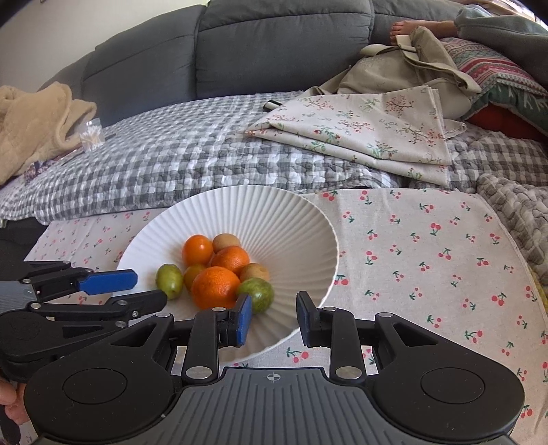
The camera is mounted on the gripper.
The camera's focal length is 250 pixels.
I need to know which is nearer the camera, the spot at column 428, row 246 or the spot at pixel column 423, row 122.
spot at column 428, row 246
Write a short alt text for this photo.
A black gripper reaches over a bowl of round produce on a patterned cloth, with a sofa behind.
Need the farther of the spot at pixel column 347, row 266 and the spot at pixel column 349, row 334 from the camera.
spot at pixel column 347, row 266
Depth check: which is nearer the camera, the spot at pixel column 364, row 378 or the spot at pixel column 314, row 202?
spot at pixel column 364, row 378
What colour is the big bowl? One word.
White
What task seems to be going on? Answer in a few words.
Picking produce from a bowl
